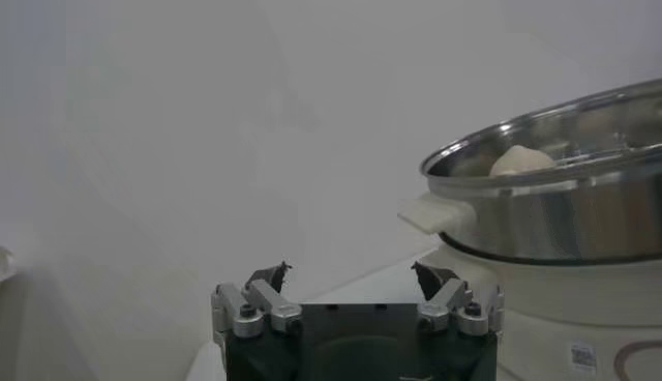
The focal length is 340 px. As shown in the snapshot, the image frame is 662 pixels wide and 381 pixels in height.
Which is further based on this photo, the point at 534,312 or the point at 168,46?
the point at 168,46

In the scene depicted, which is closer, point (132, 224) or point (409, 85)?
point (132, 224)

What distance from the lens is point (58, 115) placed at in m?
0.528

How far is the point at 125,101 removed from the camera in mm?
544

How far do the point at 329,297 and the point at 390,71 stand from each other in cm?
43.5

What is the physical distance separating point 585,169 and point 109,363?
76.4cm

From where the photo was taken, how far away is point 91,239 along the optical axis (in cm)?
56.8

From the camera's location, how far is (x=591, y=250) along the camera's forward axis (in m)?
0.234

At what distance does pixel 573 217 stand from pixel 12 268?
2.455 ft

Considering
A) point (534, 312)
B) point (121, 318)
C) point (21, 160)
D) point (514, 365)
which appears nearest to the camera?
point (534, 312)

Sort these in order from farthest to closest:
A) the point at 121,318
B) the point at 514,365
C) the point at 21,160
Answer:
the point at 121,318, the point at 21,160, the point at 514,365

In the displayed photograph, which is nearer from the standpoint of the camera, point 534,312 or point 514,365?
point 534,312

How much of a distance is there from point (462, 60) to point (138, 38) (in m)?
0.569

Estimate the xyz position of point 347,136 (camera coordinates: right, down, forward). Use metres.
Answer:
(0.026, -0.102, 0.628)

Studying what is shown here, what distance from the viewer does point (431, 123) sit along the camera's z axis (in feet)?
2.159

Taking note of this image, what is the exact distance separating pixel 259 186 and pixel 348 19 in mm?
334

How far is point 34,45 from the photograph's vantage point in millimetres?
507

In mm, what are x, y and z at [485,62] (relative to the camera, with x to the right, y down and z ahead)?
(297, -250, 656)

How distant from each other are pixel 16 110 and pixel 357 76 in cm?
54.4

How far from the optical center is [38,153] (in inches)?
20.88

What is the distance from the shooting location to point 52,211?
0.548 m

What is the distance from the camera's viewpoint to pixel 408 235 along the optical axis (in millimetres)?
688

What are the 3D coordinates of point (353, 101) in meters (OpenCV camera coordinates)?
(0.037, -0.163, 0.621)
